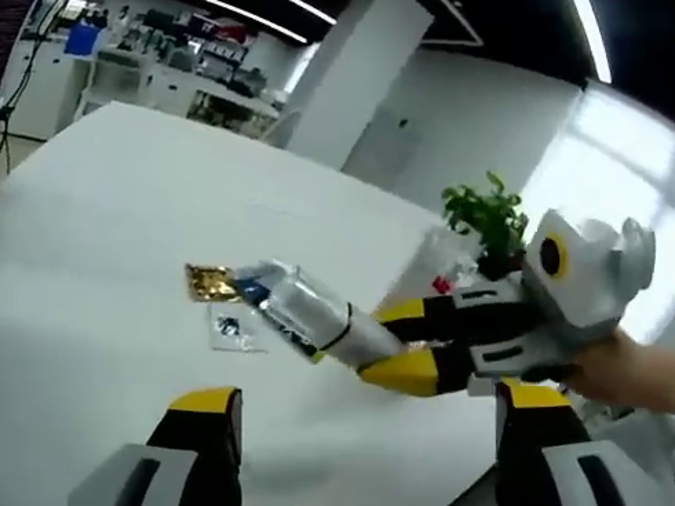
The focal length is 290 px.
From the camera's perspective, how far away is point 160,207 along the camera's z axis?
0.399 metres

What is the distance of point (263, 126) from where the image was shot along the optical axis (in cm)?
300.7

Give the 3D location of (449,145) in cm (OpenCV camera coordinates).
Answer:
(121.0, -118.7, 287.8)

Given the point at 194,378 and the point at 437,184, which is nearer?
the point at 194,378

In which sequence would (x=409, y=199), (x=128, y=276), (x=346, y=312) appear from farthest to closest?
(x=409, y=199) → (x=128, y=276) → (x=346, y=312)

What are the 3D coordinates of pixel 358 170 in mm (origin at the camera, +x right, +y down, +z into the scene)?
(282, -1138, 3905)

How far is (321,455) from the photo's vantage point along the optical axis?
0.690 ft

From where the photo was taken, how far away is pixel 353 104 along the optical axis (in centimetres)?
283.8

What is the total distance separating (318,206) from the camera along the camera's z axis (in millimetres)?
756

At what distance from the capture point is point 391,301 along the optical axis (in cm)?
30.8

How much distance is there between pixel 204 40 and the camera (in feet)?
11.732

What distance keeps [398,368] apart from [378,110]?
4212 mm

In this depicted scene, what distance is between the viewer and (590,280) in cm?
11.2

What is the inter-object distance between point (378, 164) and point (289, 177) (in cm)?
301.3

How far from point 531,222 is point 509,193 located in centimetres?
36.0

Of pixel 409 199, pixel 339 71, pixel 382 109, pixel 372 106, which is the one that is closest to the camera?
pixel 339 71

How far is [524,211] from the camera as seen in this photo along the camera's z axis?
2.210 meters

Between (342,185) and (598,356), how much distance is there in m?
1.045

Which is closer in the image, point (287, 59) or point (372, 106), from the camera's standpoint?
point (372, 106)

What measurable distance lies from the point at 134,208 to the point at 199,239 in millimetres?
121

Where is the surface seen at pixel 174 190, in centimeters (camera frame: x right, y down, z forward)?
(-29.6, -11.0, 45.8)

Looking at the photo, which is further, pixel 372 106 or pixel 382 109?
pixel 382 109

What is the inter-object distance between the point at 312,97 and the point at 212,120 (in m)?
1.134
